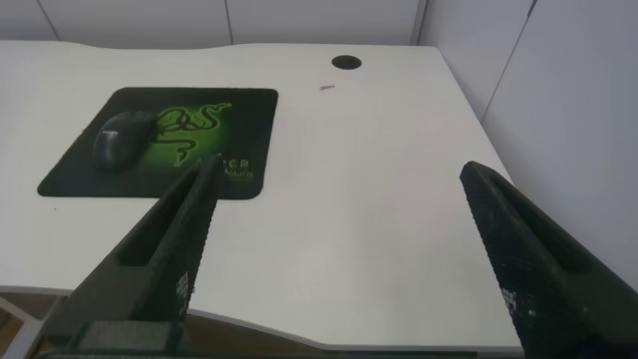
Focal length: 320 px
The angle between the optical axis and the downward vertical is 44 degrees.
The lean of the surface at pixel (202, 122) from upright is 90 degrees.
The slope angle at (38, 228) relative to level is 0 degrees.
